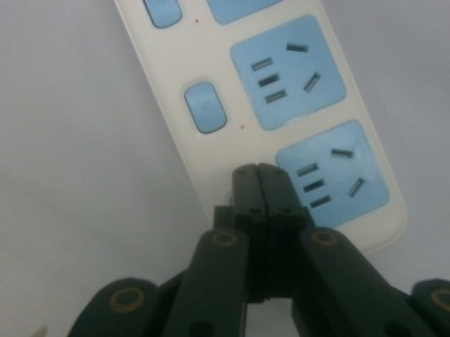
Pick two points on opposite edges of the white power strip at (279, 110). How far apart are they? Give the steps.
Real size ≈ 6.9 cm
Opposite edges: (180, 152), (354, 79)
Size in the image = √((354 − 180)² + (152 − 79)²) = 189 px
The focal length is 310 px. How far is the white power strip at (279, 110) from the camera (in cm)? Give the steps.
Distance from the camera = focal length × real size / size in the image = 310 × 6.9 / 189 = 11.3 cm
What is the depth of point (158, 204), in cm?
14.1
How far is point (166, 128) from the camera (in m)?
0.140
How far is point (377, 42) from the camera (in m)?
0.141
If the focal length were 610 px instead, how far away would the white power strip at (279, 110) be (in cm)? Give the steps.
Distance from the camera = focal length × real size / size in the image = 610 × 6.9 / 189 = 22.3 cm
